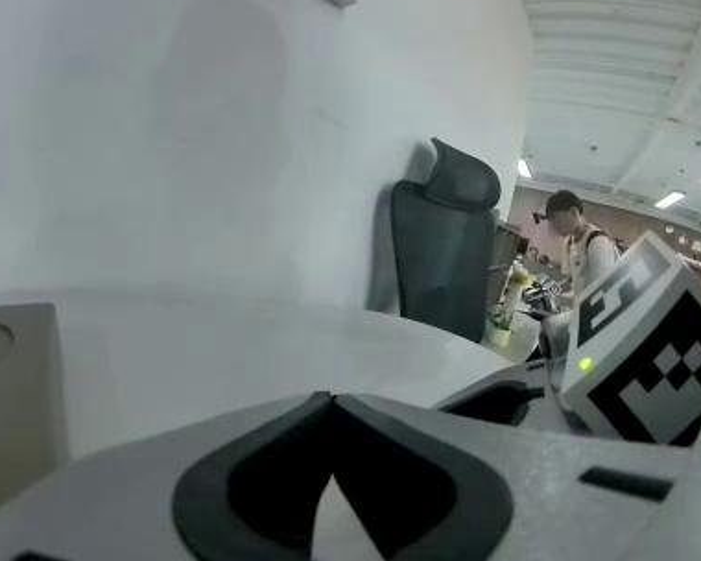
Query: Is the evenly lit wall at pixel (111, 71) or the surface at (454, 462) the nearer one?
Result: The surface at (454, 462)
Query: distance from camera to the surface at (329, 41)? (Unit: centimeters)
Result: 41.2 centimeters
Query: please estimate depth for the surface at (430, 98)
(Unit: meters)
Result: 0.725 meters
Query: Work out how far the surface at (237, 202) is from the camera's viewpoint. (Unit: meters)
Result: 0.407 meters
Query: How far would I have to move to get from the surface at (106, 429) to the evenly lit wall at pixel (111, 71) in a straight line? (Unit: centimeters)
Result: 37.5 centimeters
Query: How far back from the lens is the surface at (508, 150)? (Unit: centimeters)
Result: 157.7 centimeters
